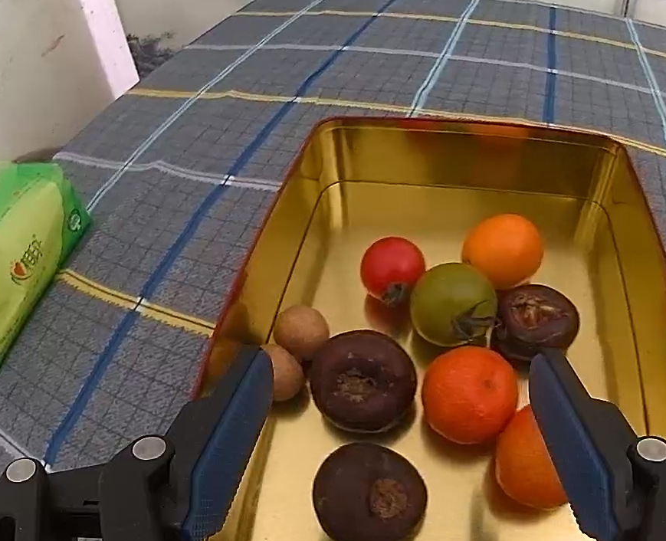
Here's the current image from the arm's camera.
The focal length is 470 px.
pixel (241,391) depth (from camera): 10 cm.
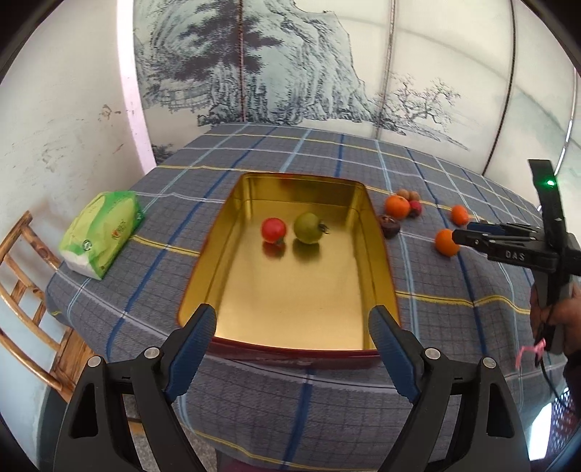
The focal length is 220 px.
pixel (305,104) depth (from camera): 67 cm.
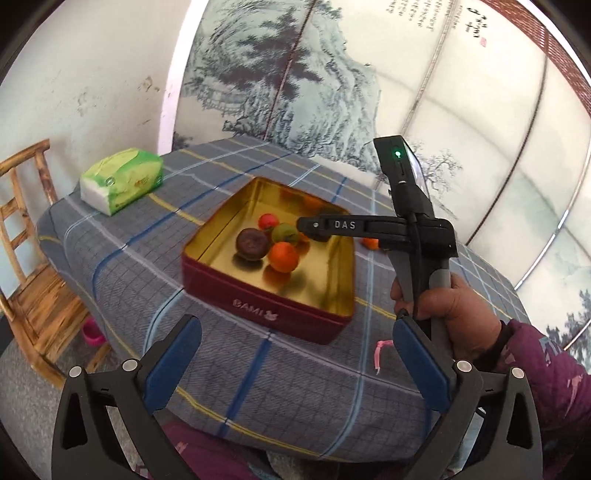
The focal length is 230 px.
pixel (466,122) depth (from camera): 58 cm.
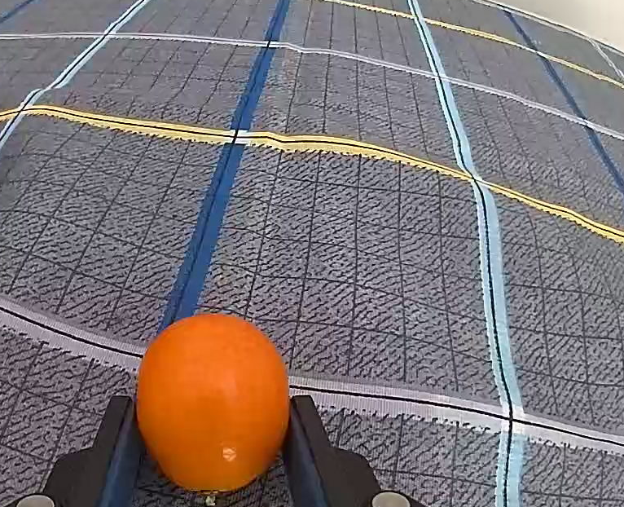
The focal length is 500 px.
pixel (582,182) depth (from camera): 23 cm.
